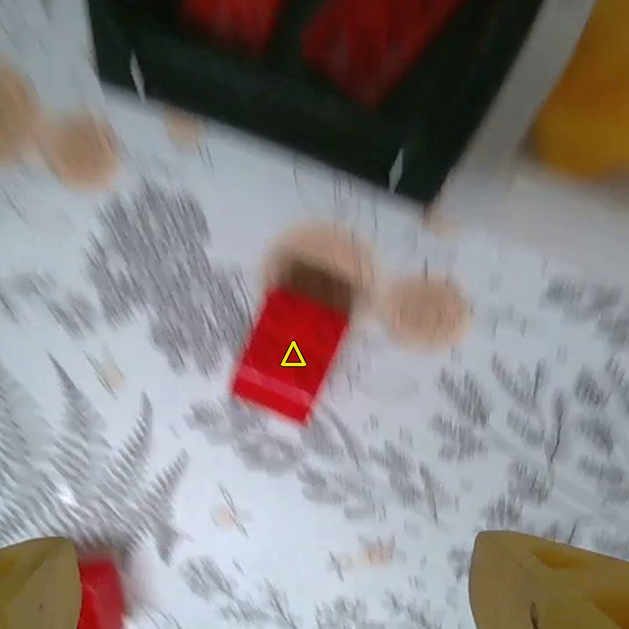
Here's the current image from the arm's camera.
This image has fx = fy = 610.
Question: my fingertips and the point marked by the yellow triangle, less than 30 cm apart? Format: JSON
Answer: {"estimate": true}

